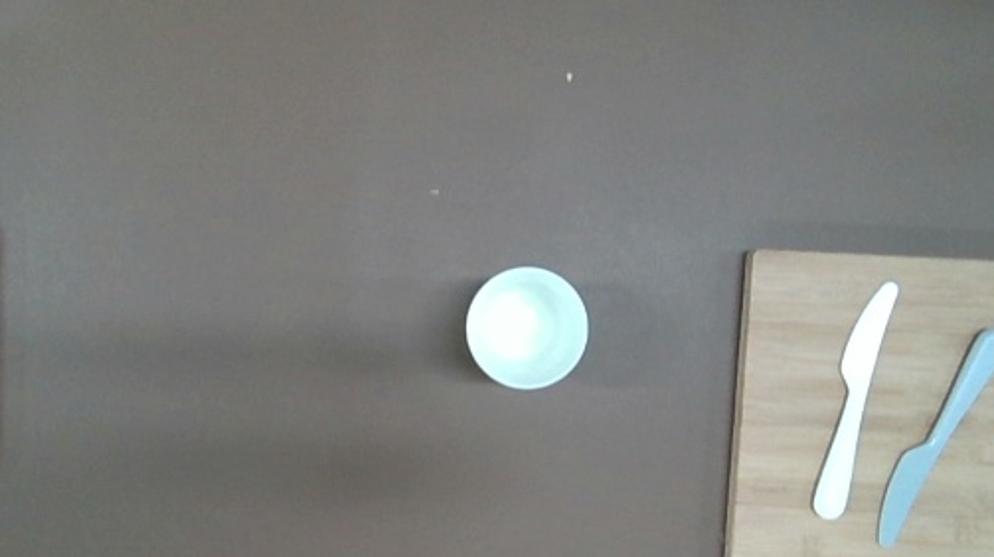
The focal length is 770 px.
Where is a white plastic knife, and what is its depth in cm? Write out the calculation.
Location: (860, 356)
Edges: (823, 516), (878, 289)
Span in the image = √((878 − 823)² + (516 − 289)²) = 234 px
Real span ≈ 16.6 cm
Depth = focal length × real span / span in the image = 770 × 16.6 / 234 = 54.6 cm
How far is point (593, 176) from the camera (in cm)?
55.4
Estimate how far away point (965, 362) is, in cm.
53.6
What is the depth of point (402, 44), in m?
0.55
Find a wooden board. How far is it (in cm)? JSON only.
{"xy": [993, 526], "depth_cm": 54.5}
